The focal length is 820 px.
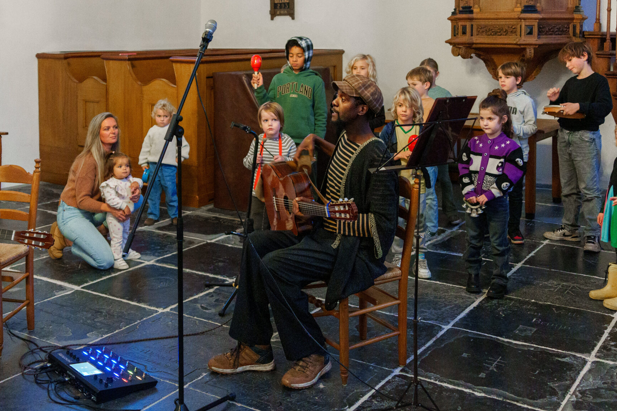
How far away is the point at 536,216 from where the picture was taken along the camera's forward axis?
24.2ft

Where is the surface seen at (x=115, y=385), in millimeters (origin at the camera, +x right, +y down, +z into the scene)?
(-865, 808, 3625)

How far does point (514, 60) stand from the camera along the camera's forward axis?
8.02 metres

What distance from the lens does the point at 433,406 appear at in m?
3.66

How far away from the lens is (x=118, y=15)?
965cm

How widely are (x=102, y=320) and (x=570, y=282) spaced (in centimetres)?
302

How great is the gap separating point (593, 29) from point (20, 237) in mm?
6221

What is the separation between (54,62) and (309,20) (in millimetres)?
3226

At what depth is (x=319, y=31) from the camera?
10063 mm

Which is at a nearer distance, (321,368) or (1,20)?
(321,368)

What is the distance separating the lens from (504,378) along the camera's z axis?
3.98m

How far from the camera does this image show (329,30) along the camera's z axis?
9.98m

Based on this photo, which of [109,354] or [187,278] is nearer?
[109,354]

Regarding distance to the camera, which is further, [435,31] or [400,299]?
[435,31]

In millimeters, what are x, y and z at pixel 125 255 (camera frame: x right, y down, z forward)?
(-682, 185, 3025)

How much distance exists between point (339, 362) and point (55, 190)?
5.09 metres

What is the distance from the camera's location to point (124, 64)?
7667 mm

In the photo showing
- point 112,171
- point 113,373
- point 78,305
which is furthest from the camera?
point 112,171

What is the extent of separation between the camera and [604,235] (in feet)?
16.3

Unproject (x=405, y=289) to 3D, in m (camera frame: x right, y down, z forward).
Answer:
(0.47, 0.41, 4.02)

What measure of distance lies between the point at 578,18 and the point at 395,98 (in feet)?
10.4

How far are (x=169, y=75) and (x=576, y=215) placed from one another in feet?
13.8

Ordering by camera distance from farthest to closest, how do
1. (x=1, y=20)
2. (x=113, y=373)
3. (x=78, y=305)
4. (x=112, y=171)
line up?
(x=1, y=20) → (x=112, y=171) → (x=78, y=305) → (x=113, y=373)
